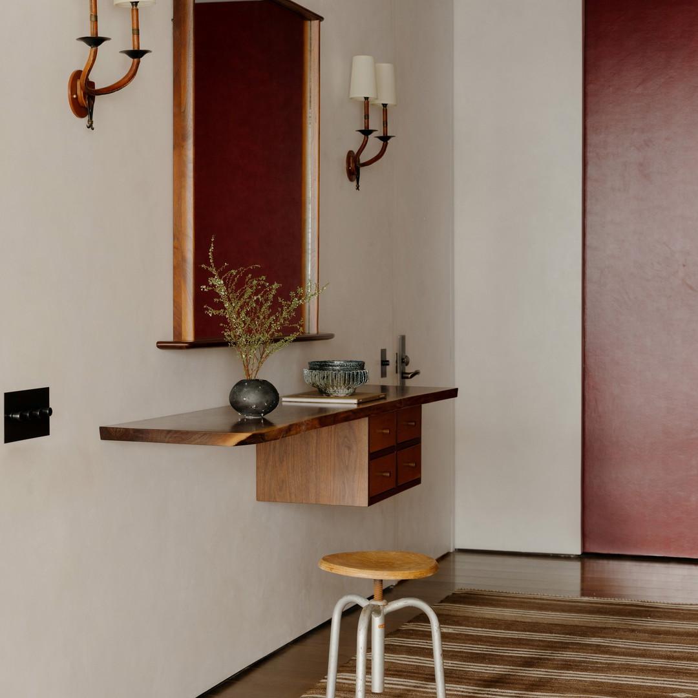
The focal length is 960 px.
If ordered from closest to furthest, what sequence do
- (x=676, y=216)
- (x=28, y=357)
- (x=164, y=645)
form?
(x=28, y=357)
(x=164, y=645)
(x=676, y=216)

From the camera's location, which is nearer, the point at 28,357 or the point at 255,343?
the point at 28,357

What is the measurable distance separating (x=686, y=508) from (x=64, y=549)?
3.32 metres

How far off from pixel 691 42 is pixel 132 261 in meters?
3.27

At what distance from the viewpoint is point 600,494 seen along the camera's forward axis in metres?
4.68

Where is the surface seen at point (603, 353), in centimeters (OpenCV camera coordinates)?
(124, 2, 466)

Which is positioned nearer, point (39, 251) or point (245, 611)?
point (39, 251)

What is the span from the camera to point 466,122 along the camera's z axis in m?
4.78

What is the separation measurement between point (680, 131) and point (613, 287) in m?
0.79

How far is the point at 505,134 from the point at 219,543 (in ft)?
9.14

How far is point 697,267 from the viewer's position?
14.8ft

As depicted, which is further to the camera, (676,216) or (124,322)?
(676,216)

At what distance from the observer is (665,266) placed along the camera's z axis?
14.9 ft

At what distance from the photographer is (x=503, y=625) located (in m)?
3.44

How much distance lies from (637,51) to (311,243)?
7.39 ft

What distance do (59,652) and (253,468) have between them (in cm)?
99

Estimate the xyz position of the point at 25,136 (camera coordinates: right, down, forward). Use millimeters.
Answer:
(-676, -444, 1996)

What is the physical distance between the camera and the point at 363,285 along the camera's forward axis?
3789 mm

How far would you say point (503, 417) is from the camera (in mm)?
4754

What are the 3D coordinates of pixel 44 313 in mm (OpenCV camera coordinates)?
(-657, -76, 2061)

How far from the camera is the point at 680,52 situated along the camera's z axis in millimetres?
4516

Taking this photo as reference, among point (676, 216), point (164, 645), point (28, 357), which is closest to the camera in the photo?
point (28, 357)

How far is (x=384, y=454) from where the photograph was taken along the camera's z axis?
3021mm
